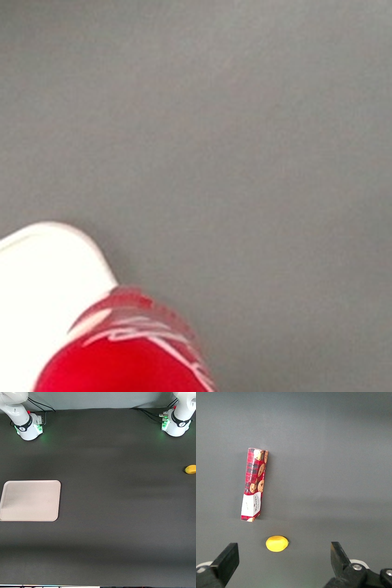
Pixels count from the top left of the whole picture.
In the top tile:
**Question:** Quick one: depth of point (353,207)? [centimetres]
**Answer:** 42.6cm.

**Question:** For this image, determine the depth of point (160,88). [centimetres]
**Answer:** 42.4cm.

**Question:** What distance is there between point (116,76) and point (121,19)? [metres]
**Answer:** 0.033m.

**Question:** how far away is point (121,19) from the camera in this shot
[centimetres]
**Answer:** 42.2cm.

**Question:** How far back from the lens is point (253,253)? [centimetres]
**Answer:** 42.7cm.

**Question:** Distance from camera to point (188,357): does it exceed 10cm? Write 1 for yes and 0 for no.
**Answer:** 1

